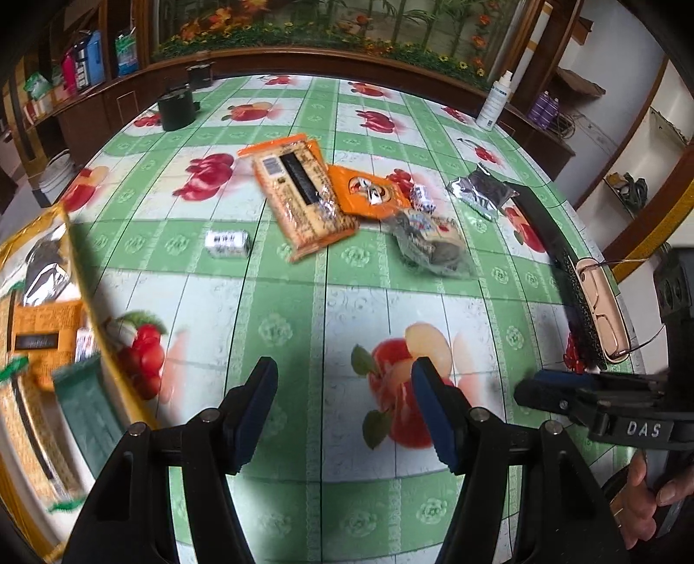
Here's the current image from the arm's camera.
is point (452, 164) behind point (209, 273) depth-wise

yes

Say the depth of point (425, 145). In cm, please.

35.8 cm

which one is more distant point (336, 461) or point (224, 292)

point (224, 292)

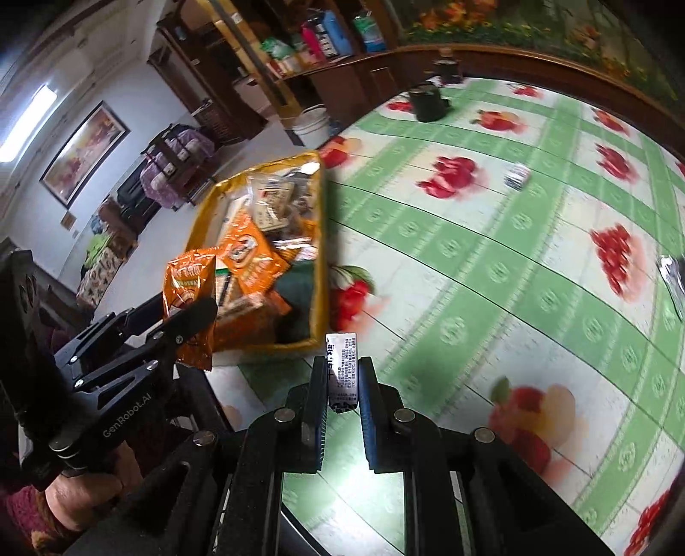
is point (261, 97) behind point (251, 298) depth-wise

yes

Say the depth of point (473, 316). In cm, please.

19.0 cm

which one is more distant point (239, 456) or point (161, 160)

point (161, 160)

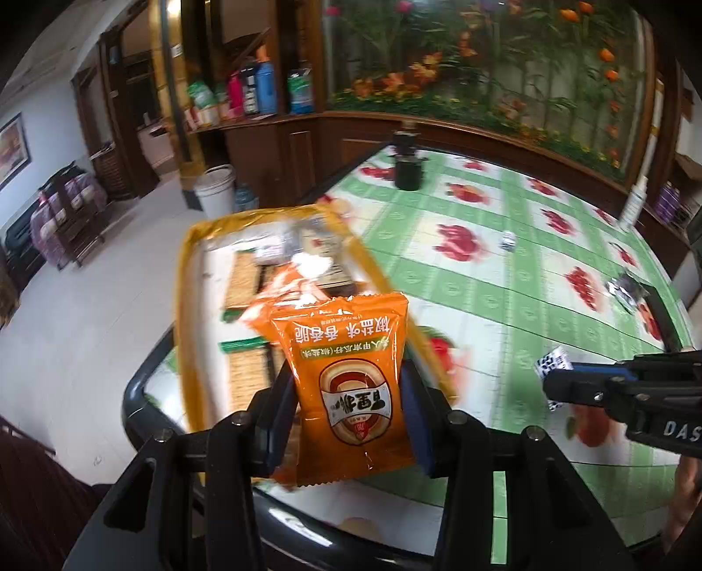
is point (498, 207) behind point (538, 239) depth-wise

yes

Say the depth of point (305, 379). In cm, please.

10.7 cm

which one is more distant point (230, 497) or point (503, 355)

point (503, 355)

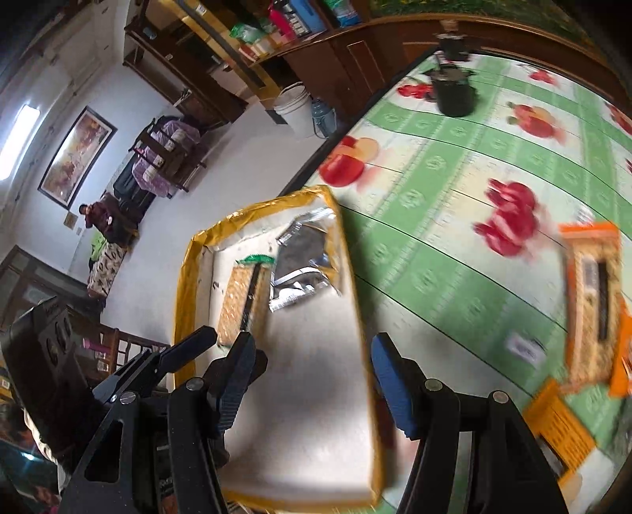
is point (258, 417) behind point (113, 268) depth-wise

no

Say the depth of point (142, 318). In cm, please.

211.5 cm

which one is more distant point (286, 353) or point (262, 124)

point (262, 124)

